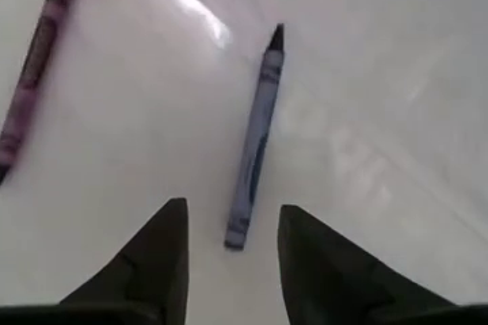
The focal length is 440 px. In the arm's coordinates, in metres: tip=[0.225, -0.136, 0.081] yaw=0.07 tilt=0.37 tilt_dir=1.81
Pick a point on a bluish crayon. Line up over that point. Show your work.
Bluish crayon: pixel (254, 136)
Where the gripper would land: (230, 197)
Offset right in the picture ≈ 0.009 m
Offset up in the picture ≈ 0.024 m
Picture right, in the arm's axes = (cos(yaw), sin(yaw)) = (cos(0.07), sin(0.07)) = (0.998, 0.070)
Picture up, in the arm's axes = (-sin(yaw), cos(yaw)) = (-0.070, 0.998)
Move = offset right × picture right + offset up × picture up = 0.009 × (0.998, 0.070) + 0.024 × (-0.070, 0.998) = (0.007, 0.025) m
Target = tip + move = (0.225, -0.136) + (0.007, 0.025) = (0.232, -0.111) m
Length of the move = √(0.007² + 0.025²) = 0.026 m
Lined up already (within 0.02 m)? 0.026 ≥ 0.02, so no
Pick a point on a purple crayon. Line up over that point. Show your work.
Purple crayon: pixel (33, 73)
Where the gripper would land: (230, 197)
Offset right in the picture ≈ -0.077 m
Offset up in the picture ≈ 0.047 m
Picture right, in the arm's axes = (cos(yaw), sin(yaw)) = (cos(0.07), sin(0.07)) = (0.998, 0.070)
Picture up, in the arm's axes = (-sin(yaw), cos(yaw)) = (-0.070, 0.998)
Move = offset right × picture right + offset up × picture up = -0.077 × (0.998, 0.070) + 0.047 × (-0.070, 0.998) = (-0.080, 0.042) m
Target = tip + move = (0.225, -0.136) + (-0.080, 0.042) = (0.145, -0.094) m
Length of the move = √((-0.080)² + 0.042²) = 0.090 m
Lined up already (within 0.02 m)? 0.090 ≥ 0.02, so no
